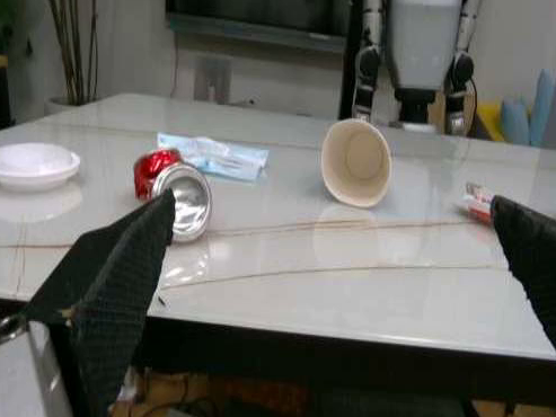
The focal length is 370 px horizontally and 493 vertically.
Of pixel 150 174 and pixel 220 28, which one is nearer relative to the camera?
pixel 150 174

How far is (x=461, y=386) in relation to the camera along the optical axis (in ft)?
0.912

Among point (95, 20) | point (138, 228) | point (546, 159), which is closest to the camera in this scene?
point (138, 228)

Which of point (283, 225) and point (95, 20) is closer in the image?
point (283, 225)

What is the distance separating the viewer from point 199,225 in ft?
1.135

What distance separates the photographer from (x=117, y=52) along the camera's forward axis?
2.526 m

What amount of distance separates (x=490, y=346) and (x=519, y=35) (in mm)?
2720

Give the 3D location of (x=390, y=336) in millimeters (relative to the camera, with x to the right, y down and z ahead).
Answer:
(84, 71, 267)

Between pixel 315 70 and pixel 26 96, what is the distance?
203.6cm

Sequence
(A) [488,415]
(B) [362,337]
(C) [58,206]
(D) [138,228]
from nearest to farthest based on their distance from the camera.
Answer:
1. (D) [138,228]
2. (B) [362,337]
3. (C) [58,206]
4. (A) [488,415]

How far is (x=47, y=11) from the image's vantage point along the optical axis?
2468 millimetres

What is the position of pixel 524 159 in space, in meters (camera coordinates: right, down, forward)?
(0.593, -0.088, 0.840)

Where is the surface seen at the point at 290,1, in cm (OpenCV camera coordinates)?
(8.2, -99.7, 230.6)

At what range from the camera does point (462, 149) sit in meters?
0.860

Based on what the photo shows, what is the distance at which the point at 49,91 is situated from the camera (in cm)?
259.9

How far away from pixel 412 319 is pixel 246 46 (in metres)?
2.402

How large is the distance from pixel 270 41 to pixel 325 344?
7.436 feet

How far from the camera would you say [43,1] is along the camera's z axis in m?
2.452

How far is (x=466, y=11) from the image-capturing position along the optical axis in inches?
40.91

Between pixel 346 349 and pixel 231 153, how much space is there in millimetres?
346

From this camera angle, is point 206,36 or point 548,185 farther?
point 206,36

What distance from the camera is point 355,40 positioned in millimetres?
1758

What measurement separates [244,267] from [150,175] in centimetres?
14.3
